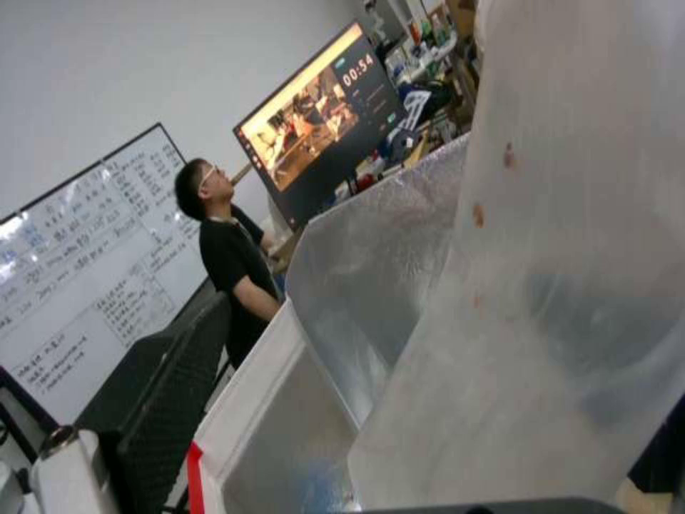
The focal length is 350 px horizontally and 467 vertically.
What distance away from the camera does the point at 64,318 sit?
6.417 ft

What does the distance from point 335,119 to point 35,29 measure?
2255 millimetres

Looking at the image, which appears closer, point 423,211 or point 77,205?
point 423,211

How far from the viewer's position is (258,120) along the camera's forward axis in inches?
51.93

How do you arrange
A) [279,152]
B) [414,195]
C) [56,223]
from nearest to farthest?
1. [414,195]
2. [279,152]
3. [56,223]

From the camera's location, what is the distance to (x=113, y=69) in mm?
2555

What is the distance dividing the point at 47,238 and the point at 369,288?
241.2cm

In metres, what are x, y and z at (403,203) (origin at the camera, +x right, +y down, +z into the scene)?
(0.048, -0.033, 0.271)

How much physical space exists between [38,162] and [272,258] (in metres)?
1.607

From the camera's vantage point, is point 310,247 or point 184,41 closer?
point 310,247

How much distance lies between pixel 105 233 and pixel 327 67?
5.700 feet

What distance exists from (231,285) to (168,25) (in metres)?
2.325

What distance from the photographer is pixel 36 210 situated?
1990 millimetres

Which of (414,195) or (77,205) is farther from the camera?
(77,205)

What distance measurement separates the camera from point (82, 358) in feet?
6.476

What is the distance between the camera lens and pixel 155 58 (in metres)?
2.824

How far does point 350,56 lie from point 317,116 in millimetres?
234

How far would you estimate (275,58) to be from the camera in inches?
152.05

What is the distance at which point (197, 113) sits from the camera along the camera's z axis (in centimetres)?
297.6

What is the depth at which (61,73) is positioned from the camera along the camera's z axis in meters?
2.296

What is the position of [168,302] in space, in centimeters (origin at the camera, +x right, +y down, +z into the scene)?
(-120.9, 22.1, 242.8)

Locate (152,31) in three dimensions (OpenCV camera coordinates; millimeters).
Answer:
(-1569, -1427, 2863)

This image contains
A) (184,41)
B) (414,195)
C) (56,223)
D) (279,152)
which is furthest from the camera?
(184,41)
